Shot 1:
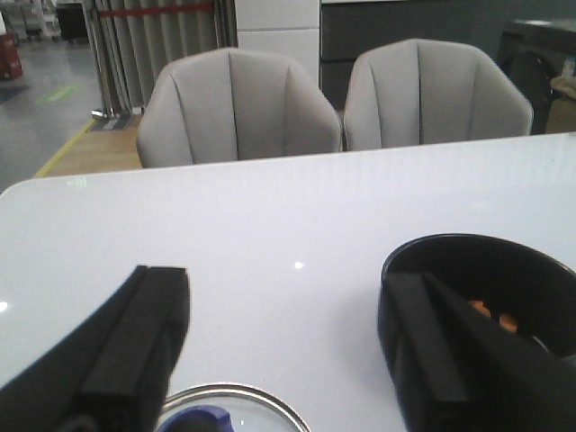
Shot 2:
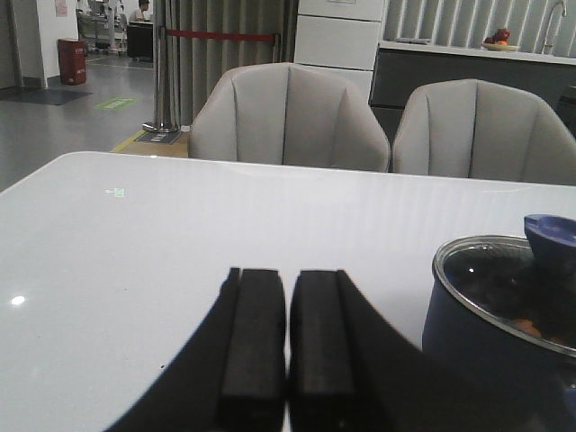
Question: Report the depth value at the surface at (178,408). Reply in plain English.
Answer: Looks like 64 millimeters.

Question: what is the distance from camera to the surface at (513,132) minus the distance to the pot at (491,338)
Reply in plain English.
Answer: The surface at (513,132) is 852 millimeters farther back.

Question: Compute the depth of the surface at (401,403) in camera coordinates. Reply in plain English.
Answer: About 64 millimeters from the camera.

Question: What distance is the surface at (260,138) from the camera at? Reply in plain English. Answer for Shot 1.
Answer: Roughly 1146 millimeters from the viewpoint.

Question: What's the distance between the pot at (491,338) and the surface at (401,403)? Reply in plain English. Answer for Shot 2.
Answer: Estimated: 265 millimeters.

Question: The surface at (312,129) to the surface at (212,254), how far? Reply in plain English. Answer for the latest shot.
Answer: Straight line: 676 millimeters.

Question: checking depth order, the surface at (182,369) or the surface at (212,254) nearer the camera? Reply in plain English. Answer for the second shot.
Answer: The surface at (182,369) sits closer.

